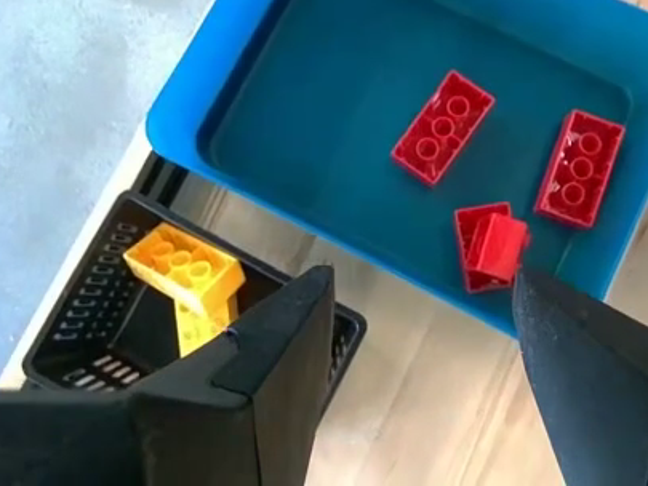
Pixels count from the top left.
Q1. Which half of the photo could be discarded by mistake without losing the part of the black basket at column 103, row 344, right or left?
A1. Right

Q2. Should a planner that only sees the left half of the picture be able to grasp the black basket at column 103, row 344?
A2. Yes

